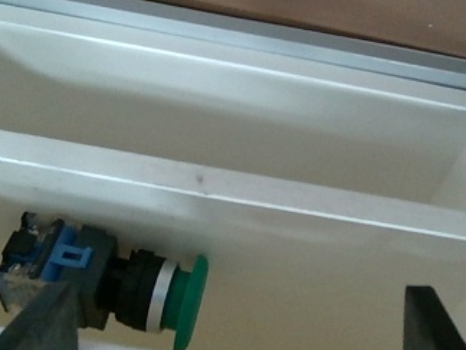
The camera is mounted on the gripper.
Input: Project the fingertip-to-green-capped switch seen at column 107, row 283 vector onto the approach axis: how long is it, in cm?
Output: I'd say 5.0 centimetres.
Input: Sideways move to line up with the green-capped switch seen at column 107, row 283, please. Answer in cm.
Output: 5.5 centimetres left.
